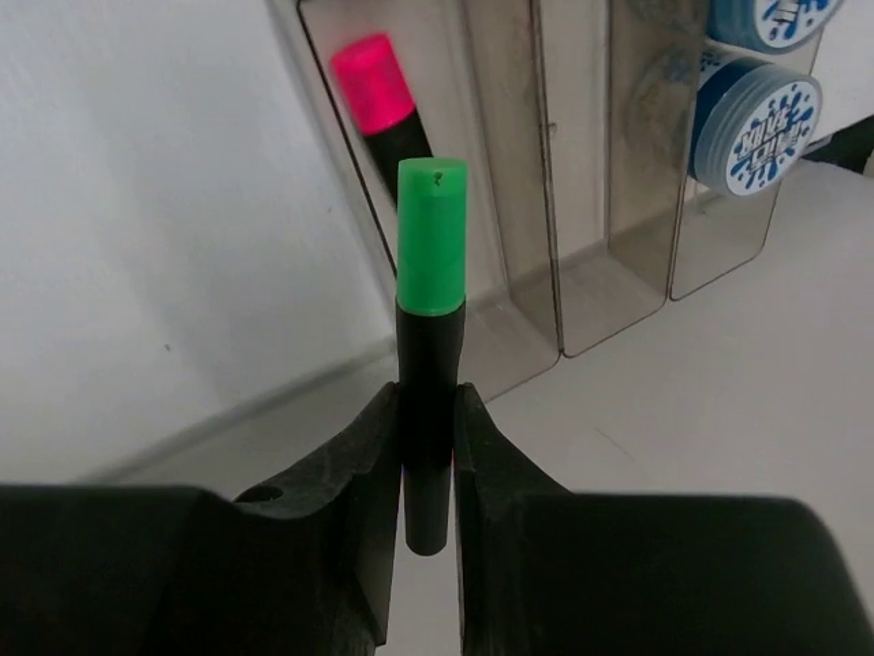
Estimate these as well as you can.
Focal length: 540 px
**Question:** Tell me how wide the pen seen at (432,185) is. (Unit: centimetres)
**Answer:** Approx. 1.4 cm

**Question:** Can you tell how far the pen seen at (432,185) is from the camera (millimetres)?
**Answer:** Approx. 108 mm

